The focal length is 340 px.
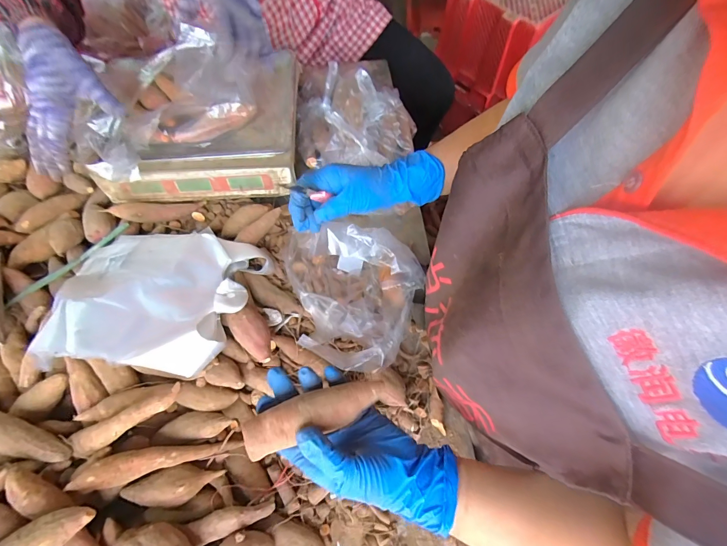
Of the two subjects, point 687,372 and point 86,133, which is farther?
point 86,133

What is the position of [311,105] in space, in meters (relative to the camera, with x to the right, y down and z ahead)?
(-0.098, -0.313, 0.640)

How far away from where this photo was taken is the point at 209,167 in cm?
55.6

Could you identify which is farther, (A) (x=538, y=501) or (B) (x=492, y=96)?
(B) (x=492, y=96)

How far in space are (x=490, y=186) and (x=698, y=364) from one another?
15.7cm

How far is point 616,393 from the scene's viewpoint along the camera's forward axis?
0.178 meters

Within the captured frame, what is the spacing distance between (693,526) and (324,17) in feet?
3.072

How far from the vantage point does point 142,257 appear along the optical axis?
0.491 metres

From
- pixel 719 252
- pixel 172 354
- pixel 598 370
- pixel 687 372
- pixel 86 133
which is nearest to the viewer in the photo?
pixel 719 252

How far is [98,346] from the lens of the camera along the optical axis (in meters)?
0.370

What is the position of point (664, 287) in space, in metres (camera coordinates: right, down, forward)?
(0.137, 0.006, 0.155)

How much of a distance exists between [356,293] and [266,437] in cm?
27.1

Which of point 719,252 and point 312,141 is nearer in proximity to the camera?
point 719,252

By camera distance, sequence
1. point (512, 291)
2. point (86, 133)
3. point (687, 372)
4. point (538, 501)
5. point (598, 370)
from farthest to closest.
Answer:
point (86, 133), point (538, 501), point (512, 291), point (598, 370), point (687, 372)

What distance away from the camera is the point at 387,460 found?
11.39 inches

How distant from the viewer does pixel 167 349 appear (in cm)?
39.5

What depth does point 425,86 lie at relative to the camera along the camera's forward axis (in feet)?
2.765

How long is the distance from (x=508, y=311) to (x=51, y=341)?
0.459 metres

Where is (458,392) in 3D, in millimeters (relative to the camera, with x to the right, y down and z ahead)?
(90, 114, 325)

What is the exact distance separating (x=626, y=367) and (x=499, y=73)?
1.358m

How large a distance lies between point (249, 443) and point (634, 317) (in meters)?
0.273

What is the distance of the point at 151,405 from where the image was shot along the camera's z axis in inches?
14.67

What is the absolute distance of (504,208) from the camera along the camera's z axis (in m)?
0.249
